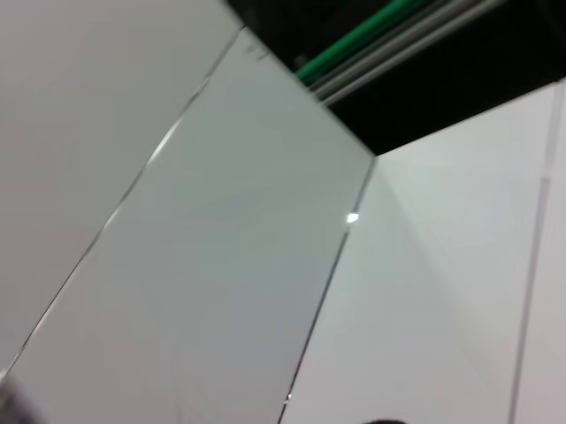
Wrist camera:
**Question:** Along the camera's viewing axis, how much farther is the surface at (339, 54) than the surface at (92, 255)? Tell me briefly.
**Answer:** Looks like 170.1 centimeters.

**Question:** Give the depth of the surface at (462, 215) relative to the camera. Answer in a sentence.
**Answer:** It's about 85.7 centimeters away.

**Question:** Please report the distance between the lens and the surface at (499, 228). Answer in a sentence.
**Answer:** It's about 78.0 centimeters away.

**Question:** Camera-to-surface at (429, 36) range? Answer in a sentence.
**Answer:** I'd say 220.1 centimeters.

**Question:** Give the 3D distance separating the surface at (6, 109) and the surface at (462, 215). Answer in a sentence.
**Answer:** It comes to 68.1 centimeters.

